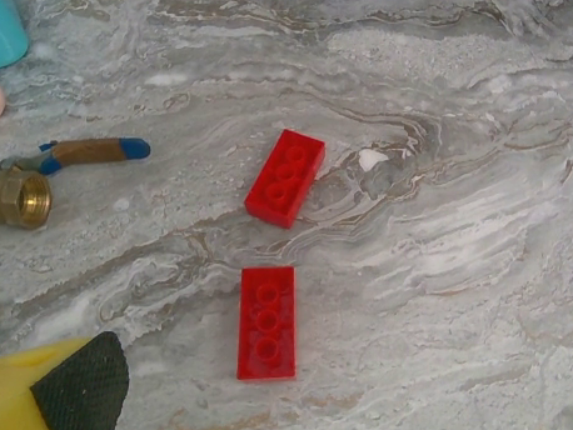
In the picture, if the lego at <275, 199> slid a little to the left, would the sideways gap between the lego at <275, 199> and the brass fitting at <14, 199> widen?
no
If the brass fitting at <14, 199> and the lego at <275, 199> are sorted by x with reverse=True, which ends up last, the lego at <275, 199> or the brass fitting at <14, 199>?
the brass fitting
